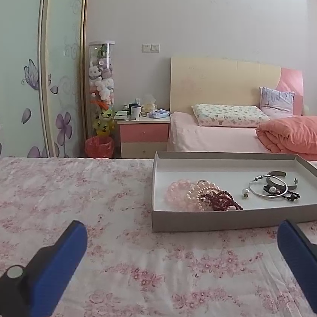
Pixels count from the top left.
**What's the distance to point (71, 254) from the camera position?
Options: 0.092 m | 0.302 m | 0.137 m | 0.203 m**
0.092 m

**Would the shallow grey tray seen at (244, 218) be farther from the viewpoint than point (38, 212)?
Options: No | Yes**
No

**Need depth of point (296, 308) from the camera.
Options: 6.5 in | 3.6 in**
6.5 in

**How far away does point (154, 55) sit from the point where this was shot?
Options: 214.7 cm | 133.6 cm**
214.7 cm

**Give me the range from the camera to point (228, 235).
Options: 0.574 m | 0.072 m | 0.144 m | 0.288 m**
0.288 m

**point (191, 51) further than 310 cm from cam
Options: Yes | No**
No

